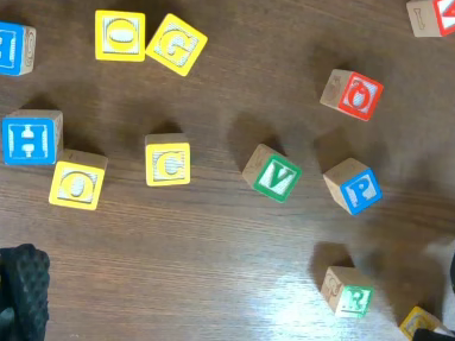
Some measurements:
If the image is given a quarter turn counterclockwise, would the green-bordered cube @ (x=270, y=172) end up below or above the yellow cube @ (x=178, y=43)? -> above
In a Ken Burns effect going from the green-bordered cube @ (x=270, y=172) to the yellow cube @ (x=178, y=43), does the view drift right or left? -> left
